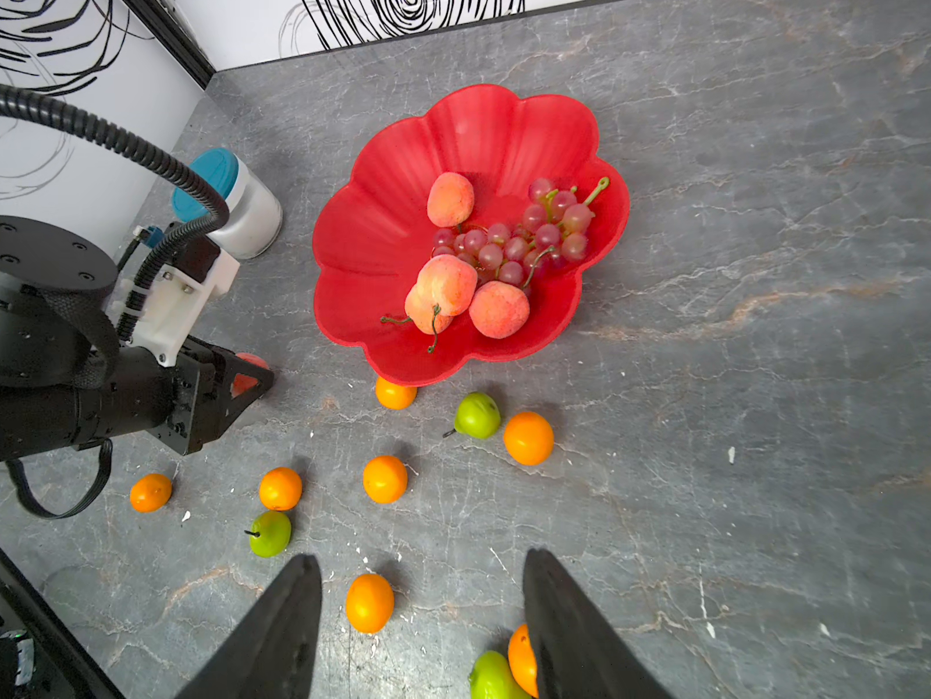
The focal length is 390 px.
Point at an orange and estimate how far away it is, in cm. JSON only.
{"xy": [368, 602], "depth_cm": 25.2}
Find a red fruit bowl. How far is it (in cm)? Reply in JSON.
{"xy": [477, 133], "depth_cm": 35.2}
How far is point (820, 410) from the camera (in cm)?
22.2
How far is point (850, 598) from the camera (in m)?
0.193
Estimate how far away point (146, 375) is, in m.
0.266
